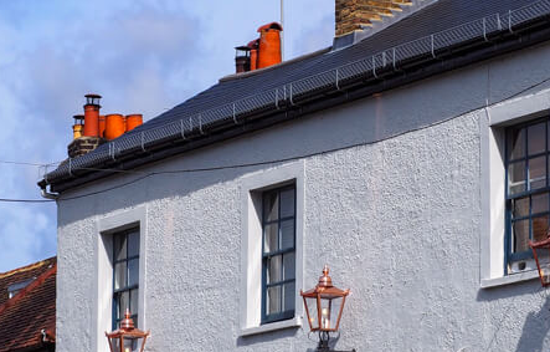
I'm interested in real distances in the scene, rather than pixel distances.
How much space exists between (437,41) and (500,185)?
1792 mm

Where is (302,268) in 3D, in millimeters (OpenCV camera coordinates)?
(316, 1062, 21431)

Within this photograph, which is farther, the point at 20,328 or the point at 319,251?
the point at 20,328

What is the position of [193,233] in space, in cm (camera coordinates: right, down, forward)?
(-103, 72, 2324)

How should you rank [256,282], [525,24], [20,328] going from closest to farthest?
[525,24] → [256,282] → [20,328]

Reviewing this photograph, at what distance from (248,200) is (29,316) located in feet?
23.2

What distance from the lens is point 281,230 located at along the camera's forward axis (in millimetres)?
22215

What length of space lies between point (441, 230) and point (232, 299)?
3770 millimetres

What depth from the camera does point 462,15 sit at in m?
21.7

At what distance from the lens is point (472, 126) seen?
19268 mm

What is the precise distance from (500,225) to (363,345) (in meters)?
2.37

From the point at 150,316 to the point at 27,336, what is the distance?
387 centimetres

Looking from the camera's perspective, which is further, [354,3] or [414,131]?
[354,3]

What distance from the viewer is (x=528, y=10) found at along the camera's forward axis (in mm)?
18529

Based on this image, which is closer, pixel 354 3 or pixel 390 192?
pixel 390 192

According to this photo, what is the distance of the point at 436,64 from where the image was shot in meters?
19.7

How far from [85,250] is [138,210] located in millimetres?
1361

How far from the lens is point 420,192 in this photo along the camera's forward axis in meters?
19.9

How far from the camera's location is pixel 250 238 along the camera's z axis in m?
22.2

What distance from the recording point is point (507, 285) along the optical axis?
1840 cm

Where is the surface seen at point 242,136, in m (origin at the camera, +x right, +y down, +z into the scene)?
(-0.39, -0.49, 22.66)

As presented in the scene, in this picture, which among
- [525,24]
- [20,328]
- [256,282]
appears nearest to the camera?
[525,24]

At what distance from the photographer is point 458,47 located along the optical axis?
19.3m
